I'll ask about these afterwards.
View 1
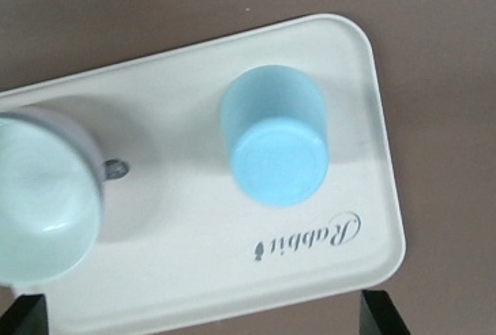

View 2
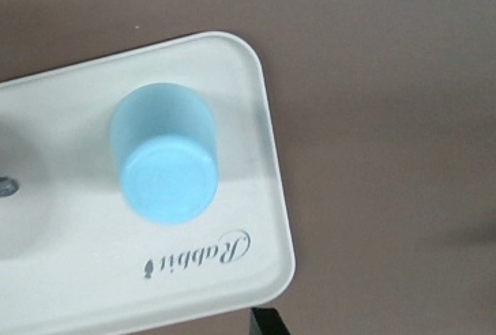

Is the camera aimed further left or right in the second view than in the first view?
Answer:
Right
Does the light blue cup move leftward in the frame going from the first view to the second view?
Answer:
Yes
